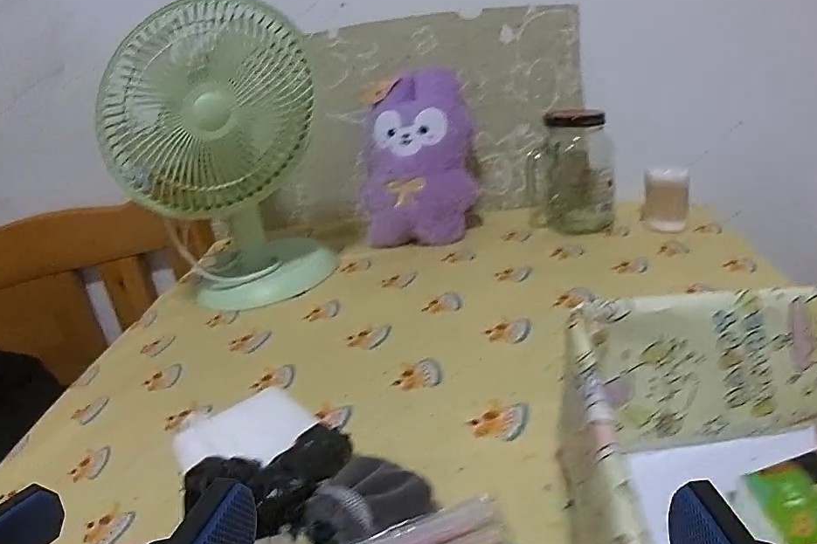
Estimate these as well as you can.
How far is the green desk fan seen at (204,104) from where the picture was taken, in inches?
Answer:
Roughly 15.5 in
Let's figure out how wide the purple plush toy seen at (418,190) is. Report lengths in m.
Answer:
Roughly 0.121 m
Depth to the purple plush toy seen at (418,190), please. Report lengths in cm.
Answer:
Roughly 59.8 cm
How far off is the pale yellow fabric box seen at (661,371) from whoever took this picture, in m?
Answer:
Roughly 0.244 m
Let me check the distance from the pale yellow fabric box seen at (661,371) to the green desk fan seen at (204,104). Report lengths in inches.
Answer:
Roughly 16.1 in
